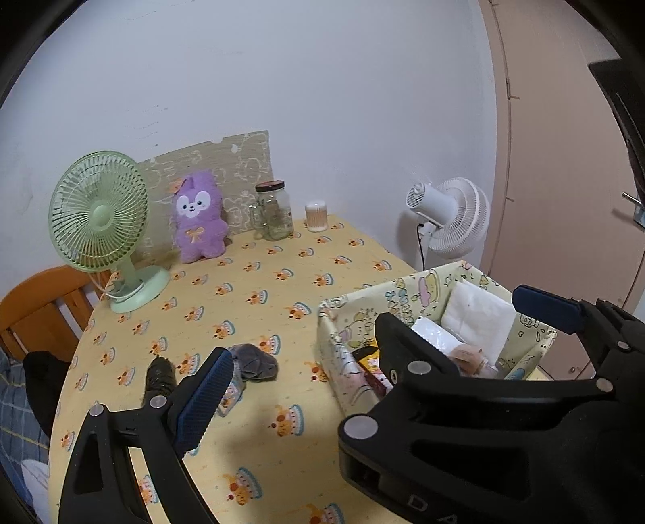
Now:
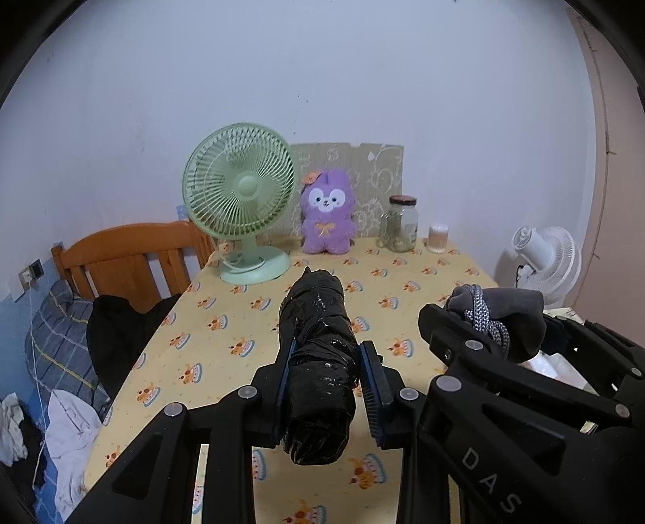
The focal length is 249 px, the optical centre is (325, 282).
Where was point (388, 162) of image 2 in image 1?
[253, 150]
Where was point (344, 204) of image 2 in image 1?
[210, 205]
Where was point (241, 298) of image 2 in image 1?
[125, 327]
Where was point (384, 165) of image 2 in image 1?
[250, 154]
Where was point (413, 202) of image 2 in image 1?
[281, 185]
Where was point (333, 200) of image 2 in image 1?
[199, 203]
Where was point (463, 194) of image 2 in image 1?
[342, 164]
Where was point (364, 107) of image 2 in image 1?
[222, 100]
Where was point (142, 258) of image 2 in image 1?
[52, 307]
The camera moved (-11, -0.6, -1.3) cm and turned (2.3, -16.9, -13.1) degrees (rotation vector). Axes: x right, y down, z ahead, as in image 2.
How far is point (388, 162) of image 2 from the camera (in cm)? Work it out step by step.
Match in image 1: (253, 150)
Lens distortion: too large to triangulate
Estimated depth ≈ 62.4 cm
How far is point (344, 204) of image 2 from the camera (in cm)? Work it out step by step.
Match in image 1: (210, 205)
Lens distortion: too large to triangulate
Estimated depth ≈ 59.5 cm
